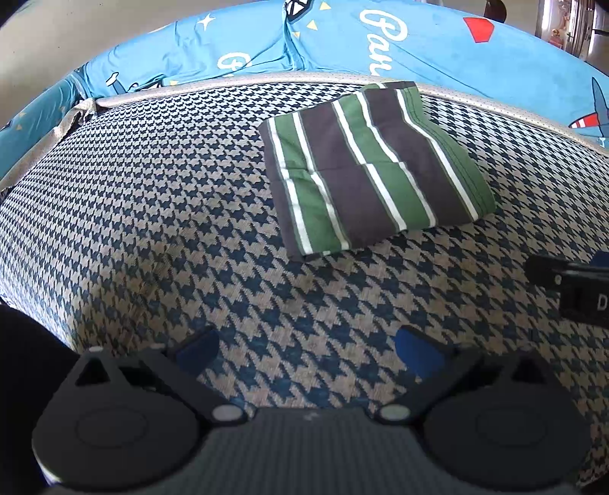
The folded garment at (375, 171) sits 235 mm from the camera.
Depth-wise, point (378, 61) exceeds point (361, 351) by 217 mm.
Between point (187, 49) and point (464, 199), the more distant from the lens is point (187, 49).
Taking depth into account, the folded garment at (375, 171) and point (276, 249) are 110 mm apart.
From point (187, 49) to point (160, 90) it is 111 mm.
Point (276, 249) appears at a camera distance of 227 mm.
